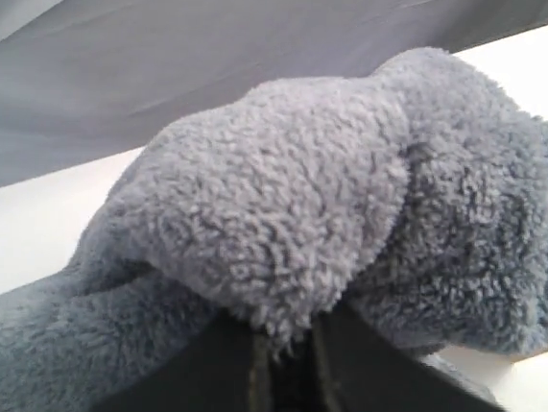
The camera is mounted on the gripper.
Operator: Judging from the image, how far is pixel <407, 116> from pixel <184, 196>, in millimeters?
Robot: Approximately 52 millimeters.
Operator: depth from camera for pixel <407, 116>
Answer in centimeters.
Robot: Approximately 10.5 centimeters.
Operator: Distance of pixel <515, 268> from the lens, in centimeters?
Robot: Approximately 10.8 centimeters.
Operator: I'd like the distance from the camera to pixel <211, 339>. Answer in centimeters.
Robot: Approximately 8.0 centimeters.
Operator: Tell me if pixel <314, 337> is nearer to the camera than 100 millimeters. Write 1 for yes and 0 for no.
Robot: 1
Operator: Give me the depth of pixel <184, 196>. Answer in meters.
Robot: Approximately 0.092 meters.
